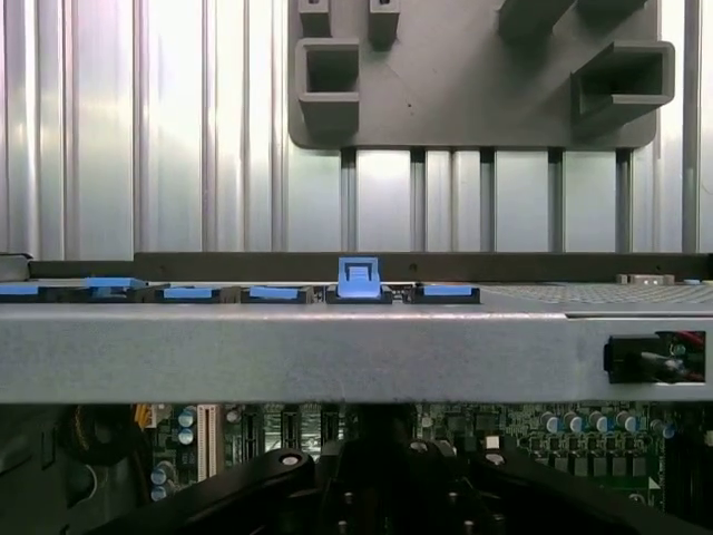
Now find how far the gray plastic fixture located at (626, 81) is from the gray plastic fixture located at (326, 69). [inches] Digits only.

6.1

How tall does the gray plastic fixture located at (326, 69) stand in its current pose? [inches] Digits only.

1.7

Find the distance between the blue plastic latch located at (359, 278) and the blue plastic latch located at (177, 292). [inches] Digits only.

1.7

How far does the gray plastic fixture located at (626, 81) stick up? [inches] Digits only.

1.8

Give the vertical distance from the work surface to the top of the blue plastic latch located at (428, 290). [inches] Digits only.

5.8

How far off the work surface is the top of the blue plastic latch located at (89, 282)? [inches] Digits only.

5.7

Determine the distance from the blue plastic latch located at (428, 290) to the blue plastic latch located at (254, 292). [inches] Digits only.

1.6

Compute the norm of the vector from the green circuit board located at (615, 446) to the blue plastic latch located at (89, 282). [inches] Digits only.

10.0

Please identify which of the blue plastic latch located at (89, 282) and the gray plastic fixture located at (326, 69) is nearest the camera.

blue plastic latch

